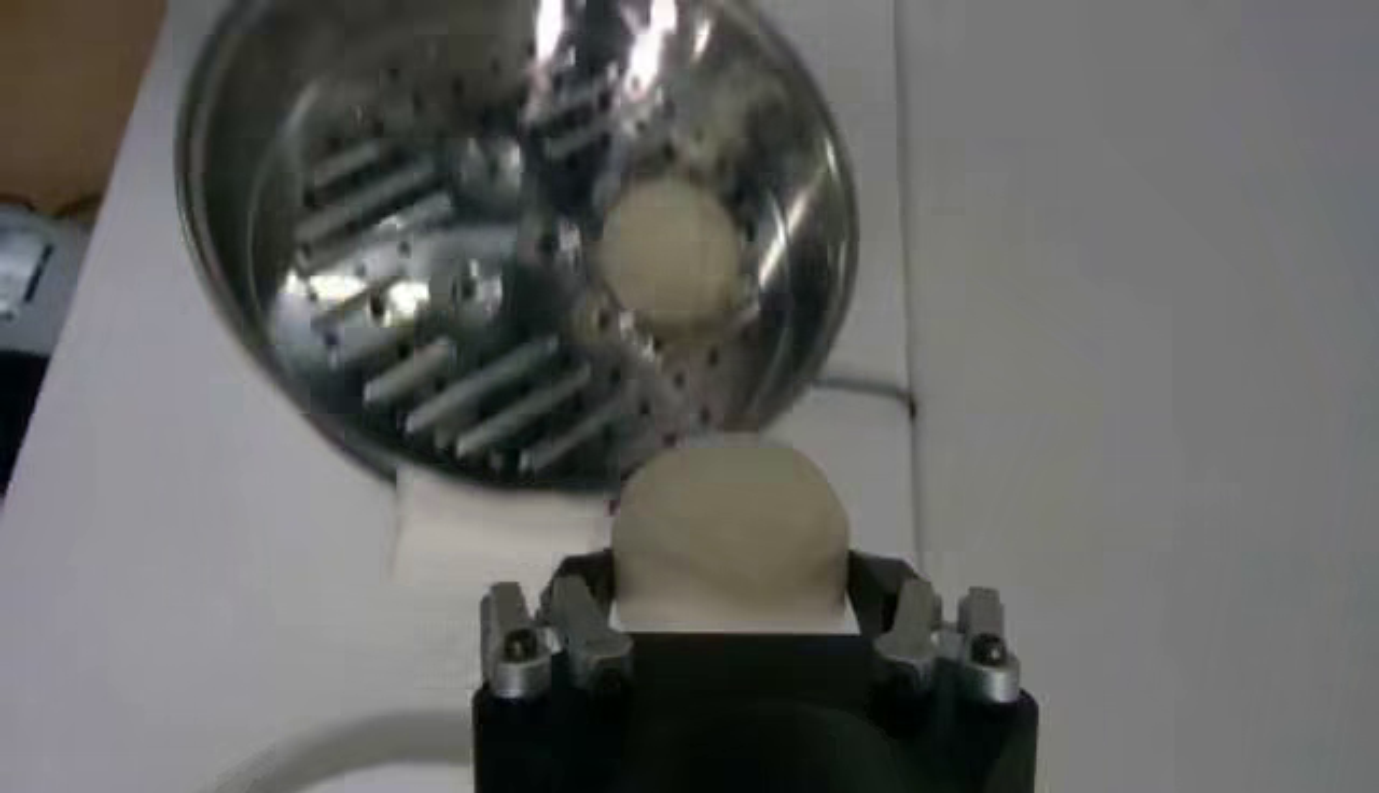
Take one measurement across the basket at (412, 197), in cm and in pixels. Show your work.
Real span: about 29.2 cm
Edges: (197, 248), (856, 248)
Span in pixels = 856 - 197 = 659 px
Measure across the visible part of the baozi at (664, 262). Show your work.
Real span: about 7.4 cm
Edges: (619, 296), (728, 214)
Span in pixels = sqrt((728 - 619)^2 + (296 - 214)^2) = 136 px
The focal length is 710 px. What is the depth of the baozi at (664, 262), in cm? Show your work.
Distance from the camera = focal length * real span / span in pixels = 710 * 7.4 / 136 = 38.6 cm
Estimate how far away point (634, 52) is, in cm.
40.1
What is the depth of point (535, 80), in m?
0.400
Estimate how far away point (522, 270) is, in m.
0.378
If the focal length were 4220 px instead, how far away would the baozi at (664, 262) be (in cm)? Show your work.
Distance from the camera = focal length * real span / span in pixels = 4220 * 7.4 / 136 = 229.6 cm
